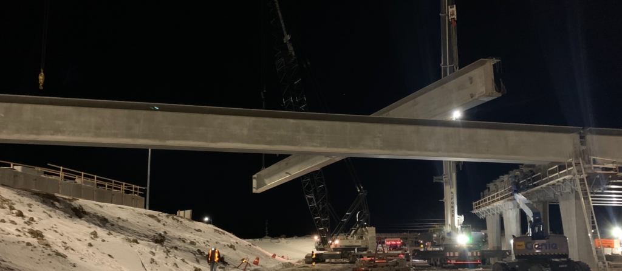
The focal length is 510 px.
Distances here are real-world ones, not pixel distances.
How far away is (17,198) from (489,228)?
40.6 metres

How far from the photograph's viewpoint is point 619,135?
20.9 metres

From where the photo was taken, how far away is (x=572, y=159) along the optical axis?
20.4m

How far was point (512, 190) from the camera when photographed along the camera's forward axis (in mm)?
27062

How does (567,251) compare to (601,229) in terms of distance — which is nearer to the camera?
(567,251)

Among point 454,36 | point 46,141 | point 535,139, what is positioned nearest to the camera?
point 46,141

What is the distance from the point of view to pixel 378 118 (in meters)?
18.5

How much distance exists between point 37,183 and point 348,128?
16400mm

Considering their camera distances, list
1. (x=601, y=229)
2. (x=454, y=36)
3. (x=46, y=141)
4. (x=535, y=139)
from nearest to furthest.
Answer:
(x=46, y=141)
(x=535, y=139)
(x=454, y=36)
(x=601, y=229)

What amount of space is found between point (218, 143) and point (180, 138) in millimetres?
1273

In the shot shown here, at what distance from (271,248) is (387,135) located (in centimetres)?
3889

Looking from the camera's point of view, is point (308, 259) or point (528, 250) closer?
point (528, 250)

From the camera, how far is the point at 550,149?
20047 mm

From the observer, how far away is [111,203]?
3031 centimetres

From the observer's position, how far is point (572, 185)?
2295 cm

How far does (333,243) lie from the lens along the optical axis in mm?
48531

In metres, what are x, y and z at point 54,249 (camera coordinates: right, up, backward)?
(-8.54, -3.80, -16.91)

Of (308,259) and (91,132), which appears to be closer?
(91,132)

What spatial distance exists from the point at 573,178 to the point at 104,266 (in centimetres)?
1890

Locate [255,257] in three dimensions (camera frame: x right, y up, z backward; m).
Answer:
(-3.52, -7.75, -32.09)

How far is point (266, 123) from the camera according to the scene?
58.8 ft

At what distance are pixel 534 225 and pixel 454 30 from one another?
1826 cm

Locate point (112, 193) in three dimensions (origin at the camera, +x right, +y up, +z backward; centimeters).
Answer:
(-1232, -359, -3138)
